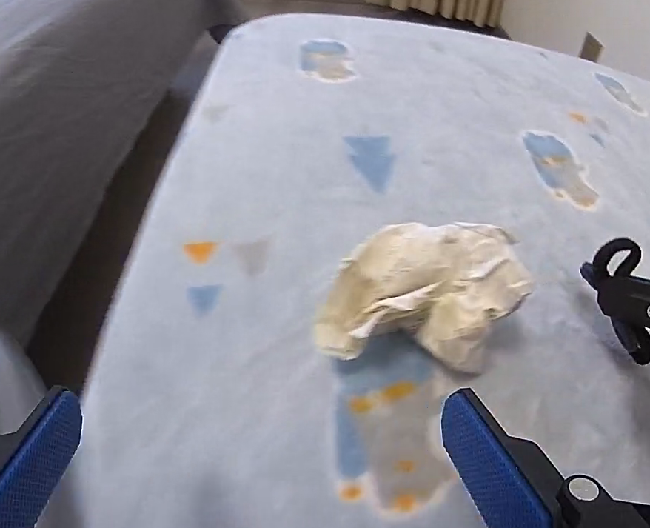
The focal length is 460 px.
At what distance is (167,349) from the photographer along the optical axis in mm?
185

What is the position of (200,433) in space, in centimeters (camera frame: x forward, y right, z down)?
(16.4, -4.7, 6.7)

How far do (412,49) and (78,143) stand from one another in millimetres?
419

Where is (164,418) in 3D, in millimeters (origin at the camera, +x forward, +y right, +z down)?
(166, -63, 62)

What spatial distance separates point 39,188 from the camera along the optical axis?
1.438ft

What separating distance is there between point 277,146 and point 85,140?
1.250 feet

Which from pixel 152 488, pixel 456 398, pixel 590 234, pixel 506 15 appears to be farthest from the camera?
pixel 506 15

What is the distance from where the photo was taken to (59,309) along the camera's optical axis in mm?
617

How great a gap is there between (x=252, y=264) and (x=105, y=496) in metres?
0.127

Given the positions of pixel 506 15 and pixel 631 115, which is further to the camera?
pixel 506 15

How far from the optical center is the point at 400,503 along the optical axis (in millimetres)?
154

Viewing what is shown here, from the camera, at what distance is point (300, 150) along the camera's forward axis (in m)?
0.280

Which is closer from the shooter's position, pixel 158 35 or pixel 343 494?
pixel 343 494

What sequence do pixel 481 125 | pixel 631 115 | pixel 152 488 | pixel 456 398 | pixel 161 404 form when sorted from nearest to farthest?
pixel 456 398 < pixel 152 488 < pixel 161 404 < pixel 481 125 < pixel 631 115

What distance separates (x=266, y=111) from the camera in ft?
1.013

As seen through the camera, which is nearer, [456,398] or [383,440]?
[456,398]

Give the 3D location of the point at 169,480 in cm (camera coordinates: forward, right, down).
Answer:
(15.0, -5.6, 8.2)

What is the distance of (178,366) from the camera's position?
0.181m

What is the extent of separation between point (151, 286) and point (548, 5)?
1.530m

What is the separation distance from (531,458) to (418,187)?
20.5cm

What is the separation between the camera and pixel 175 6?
731 mm

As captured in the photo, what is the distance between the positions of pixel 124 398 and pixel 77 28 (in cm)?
52.2

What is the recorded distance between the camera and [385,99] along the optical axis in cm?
33.2
